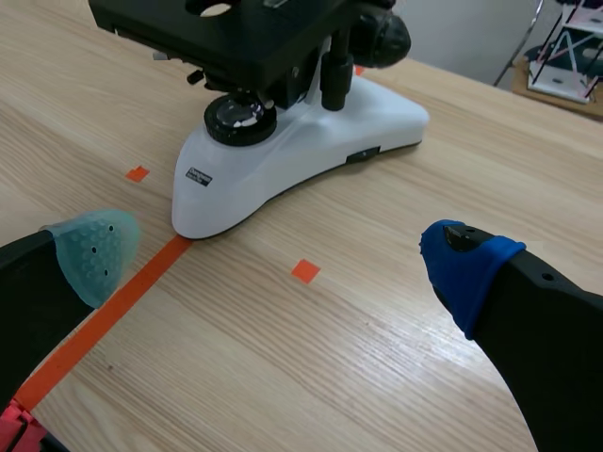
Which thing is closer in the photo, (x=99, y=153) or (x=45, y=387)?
(x=45, y=387)

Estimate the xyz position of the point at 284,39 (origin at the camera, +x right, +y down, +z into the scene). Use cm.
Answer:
(-1.4, -10.8, 21.3)

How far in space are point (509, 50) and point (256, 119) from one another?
4.286ft

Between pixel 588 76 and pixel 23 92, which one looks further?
pixel 588 76

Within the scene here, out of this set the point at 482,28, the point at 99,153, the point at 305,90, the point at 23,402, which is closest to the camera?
the point at 23,402

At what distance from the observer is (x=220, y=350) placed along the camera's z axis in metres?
0.29

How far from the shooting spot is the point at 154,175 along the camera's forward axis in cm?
39.3

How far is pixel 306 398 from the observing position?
0.892 ft

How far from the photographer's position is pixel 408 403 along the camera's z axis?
273 millimetres

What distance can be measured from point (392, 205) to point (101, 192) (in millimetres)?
301

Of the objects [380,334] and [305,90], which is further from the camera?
[305,90]

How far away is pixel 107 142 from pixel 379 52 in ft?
1.03

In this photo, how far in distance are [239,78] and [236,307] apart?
18.6 cm

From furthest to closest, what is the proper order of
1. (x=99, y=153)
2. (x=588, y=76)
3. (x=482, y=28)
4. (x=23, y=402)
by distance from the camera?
(x=482, y=28) > (x=588, y=76) > (x=99, y=153) > (x=23, y=402)

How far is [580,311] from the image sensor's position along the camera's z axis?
0.07m

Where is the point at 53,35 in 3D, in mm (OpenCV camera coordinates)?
(-385, -286, 550)

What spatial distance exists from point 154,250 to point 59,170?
15.9cm

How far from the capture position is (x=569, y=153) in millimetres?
441

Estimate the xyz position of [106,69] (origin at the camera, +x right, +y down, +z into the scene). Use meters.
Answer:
(-0.278, -0.215, 0.505)

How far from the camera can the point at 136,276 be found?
32.3cm

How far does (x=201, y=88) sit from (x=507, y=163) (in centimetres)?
39.4

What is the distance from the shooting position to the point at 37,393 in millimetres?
265

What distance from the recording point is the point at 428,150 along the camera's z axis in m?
0.43
